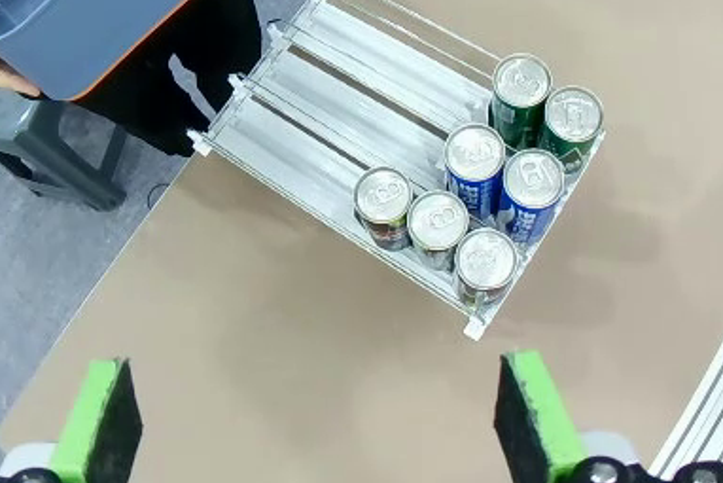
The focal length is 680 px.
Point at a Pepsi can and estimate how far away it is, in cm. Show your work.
Position in the image: (532, 184)
Endpoints: (502, 194), (559, 201)
Size in pixels = √((559 - 502)² + (201 - 194)²) = 57 px
Physical size ≈ 4.8 cm
Distance from the camera = focal length × physical size / size in pixels = 680 × 4.8 / 57 = 57.3 cm
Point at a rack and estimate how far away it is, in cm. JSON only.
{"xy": [360, 86], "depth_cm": 75.5}
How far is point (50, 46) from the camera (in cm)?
50.8
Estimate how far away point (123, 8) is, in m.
0.543
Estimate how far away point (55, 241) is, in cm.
178.2
